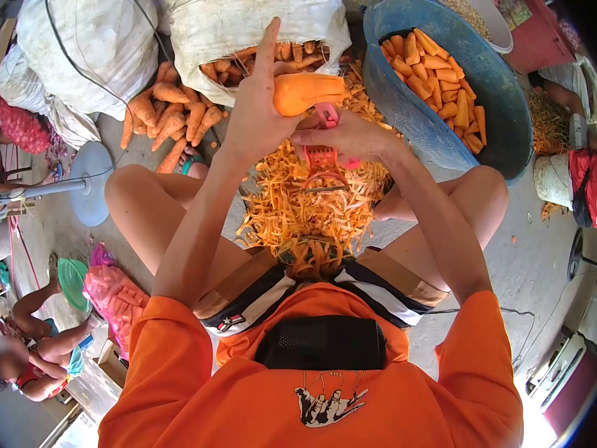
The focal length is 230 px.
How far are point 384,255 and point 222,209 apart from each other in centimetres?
30.4

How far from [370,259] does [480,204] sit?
9.41 inches

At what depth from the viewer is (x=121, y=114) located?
69.0 cm

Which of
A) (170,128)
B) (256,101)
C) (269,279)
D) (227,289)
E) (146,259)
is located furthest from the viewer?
(170,128)

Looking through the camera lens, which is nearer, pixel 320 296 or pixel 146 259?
pixel 146 259

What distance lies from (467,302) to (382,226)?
23.10 inches

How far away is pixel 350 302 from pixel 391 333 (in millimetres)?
97

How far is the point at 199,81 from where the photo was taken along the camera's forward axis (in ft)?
1.795

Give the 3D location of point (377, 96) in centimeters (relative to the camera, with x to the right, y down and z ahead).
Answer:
(26.2, -40.3, 62.7)

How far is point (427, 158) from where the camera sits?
2.482 feet

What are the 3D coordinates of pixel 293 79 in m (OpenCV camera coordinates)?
(-0.003, -0.160, 0.220)

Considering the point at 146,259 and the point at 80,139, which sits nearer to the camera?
the point at 146,259

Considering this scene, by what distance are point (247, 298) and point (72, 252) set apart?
1352mm

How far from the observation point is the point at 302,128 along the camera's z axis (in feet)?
0.993

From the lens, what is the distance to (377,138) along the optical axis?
0.268m

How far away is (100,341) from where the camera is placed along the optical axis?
96.3 cm

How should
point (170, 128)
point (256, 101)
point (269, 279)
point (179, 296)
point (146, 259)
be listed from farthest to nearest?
point (170, 128), point (269, 279), point (146, 259), point (179, 296), point (256, 101)

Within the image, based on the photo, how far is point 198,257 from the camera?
27.2 centimetres

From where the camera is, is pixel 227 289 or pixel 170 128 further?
pixel 170 128

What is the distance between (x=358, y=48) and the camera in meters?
0.686

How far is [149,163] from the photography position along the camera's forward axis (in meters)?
0.764

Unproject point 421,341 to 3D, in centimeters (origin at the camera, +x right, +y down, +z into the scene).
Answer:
(59.6, 54.8, 87.6)

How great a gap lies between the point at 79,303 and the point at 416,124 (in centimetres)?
192.2
